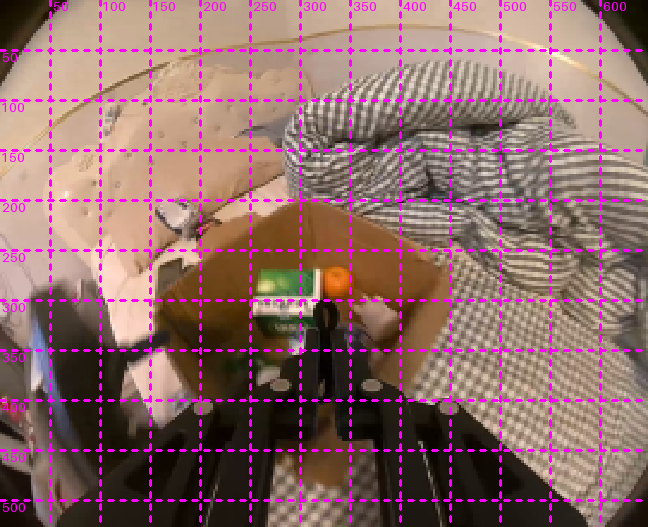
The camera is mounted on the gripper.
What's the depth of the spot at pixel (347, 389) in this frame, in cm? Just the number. 7.6
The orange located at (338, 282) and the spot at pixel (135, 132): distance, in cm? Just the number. 105.0
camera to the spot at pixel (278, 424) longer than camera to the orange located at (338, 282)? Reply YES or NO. NO.
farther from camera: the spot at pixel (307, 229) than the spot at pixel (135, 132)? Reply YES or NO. NO.
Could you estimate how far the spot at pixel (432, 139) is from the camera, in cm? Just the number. 37.9
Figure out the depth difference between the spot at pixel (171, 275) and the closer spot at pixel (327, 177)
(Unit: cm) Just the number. 9.4
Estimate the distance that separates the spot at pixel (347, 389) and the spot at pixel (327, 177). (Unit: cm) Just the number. 40.4
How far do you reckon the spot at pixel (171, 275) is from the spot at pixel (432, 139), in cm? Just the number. 62.9
